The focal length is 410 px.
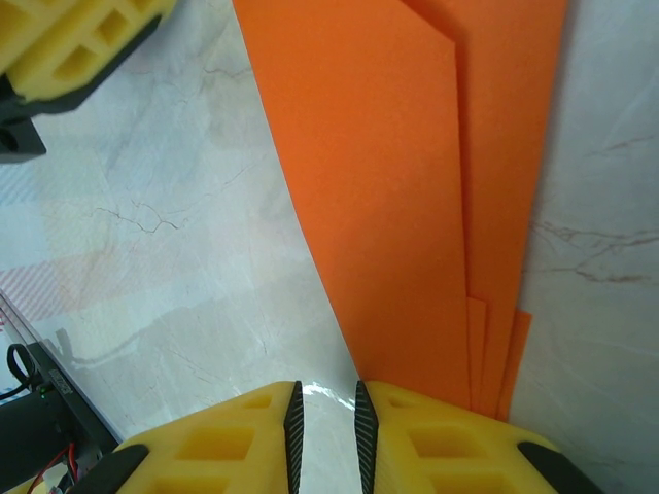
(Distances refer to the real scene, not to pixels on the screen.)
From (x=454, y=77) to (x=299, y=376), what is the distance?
0.274 ft

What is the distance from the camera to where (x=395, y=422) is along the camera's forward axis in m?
0.068

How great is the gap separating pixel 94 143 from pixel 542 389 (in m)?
0.187

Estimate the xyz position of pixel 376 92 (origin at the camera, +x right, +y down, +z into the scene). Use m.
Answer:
(0.009, -0.028, 0.073)

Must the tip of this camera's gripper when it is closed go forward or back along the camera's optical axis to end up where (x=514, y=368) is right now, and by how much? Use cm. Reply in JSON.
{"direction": "back", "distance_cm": 2.4}

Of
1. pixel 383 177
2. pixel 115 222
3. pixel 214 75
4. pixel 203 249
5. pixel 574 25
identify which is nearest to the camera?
pixel 574 25

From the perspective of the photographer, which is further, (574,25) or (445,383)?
(445,383)

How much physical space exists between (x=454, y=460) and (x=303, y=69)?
76 mm

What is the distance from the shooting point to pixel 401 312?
0.266ft

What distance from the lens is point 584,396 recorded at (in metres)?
0.062

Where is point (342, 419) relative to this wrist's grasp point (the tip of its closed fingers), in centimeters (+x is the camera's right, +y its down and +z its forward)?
(0.3, 0.9, 1.1)

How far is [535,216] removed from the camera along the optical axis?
0.200 feet

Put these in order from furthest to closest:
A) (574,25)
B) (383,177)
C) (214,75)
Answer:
(214,75) → (383,177) → (574,25)

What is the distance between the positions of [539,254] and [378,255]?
30 millimetres

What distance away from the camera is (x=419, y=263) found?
0.075 meters

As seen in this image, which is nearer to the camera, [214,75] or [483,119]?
[483,119]

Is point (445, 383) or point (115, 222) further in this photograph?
point (115, 222)

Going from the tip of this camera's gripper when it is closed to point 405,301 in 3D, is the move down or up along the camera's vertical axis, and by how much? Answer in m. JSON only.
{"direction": "up", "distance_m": 0.025}

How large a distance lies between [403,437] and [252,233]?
0.218 ft

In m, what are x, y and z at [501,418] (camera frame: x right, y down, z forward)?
(0.032, 0.031, 0.073)

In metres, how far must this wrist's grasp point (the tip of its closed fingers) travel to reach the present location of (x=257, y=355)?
0.038

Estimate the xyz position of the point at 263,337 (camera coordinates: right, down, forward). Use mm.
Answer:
(-18, 26, 120)

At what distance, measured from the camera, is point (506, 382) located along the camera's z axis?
70 millimetres

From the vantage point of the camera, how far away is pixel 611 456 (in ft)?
0.201

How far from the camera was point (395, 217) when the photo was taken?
76 millimetres

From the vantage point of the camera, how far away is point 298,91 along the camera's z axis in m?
0.086

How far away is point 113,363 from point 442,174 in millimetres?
232
